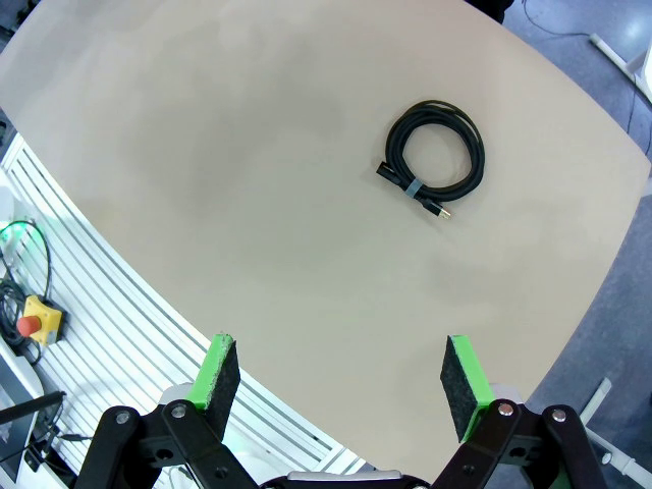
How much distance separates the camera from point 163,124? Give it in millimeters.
456 mm
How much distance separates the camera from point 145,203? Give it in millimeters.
450 mm
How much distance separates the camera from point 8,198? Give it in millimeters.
620 mm
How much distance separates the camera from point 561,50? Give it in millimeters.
1275 mm
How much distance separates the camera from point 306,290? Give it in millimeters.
429 mm
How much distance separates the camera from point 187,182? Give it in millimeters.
447 mm
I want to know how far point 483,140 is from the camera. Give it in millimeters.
424 mm
